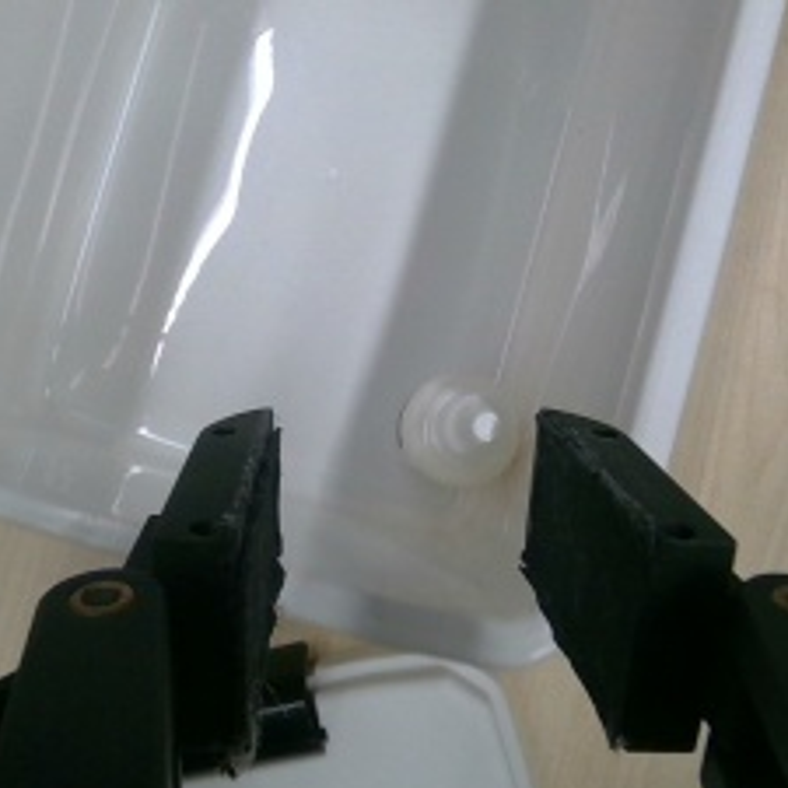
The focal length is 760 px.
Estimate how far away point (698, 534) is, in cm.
7.3
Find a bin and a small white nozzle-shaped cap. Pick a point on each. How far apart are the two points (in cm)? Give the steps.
Bin: at (723, 229), depth ~ 12.7 cm
Small white nozzle-shaped cap: at (457, 429), depth ~ 23.7 cm
Difference across the image ~ 4.4 cm
Depth difference = 23.7 - 12.7 = 11.0 cm
Total distance = sqrt(difference across the image**2 + depth difference**2) = sqrt(4.4**2 + 11.0**2) = 11.8 cm
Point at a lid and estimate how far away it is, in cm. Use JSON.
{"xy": [386, 751], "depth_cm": 22.3}
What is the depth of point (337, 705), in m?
0.224
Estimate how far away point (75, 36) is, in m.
0.255
